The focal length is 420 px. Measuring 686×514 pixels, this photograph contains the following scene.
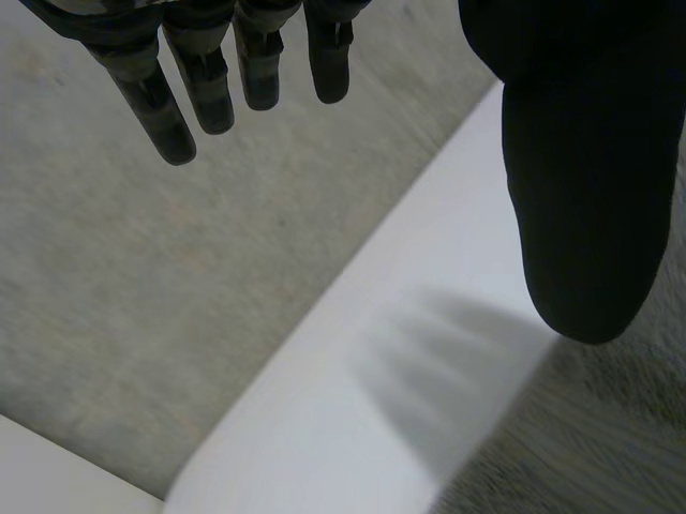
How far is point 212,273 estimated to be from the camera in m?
0.507

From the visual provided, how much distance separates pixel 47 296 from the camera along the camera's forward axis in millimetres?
464

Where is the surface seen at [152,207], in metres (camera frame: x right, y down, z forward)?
(-0.219, -0.061, 0.480)

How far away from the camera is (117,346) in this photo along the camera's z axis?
48.9 centimetres

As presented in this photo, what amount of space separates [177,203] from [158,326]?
0.482 ft

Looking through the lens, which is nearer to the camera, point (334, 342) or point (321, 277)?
point (334, 342)

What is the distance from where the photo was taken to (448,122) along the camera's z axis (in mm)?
562

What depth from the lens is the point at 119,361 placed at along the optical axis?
0.492 metres

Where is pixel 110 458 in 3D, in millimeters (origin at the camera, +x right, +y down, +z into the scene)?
(-279, 238, 499)

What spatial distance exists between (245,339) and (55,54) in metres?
0.375

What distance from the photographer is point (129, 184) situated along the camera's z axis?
0.471 meters

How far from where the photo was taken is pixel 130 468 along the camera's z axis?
0.505 meters

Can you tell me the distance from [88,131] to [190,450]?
0.395m

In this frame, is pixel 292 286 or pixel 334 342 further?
pixel 292 286

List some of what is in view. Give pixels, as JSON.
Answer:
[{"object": "towel", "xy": [600, 428]}]

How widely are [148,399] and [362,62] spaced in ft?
1.613

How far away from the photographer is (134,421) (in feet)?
1.658
